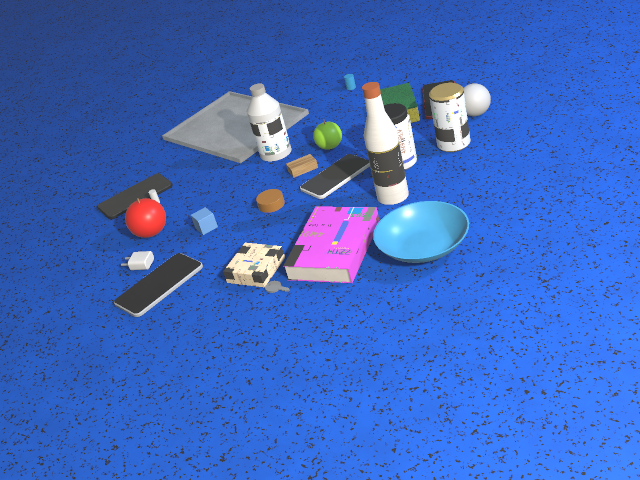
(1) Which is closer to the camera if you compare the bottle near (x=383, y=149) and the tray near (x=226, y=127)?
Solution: bottle
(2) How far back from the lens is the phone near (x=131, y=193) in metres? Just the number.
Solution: 1.83
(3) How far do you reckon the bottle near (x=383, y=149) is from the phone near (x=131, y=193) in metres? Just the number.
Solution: 0.60
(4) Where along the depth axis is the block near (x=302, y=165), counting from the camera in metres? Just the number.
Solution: 1.75
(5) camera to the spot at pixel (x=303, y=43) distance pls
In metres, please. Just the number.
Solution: 2.30
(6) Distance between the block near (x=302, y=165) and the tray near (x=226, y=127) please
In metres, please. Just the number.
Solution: 0.32
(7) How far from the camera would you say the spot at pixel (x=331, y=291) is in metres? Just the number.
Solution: 1.44
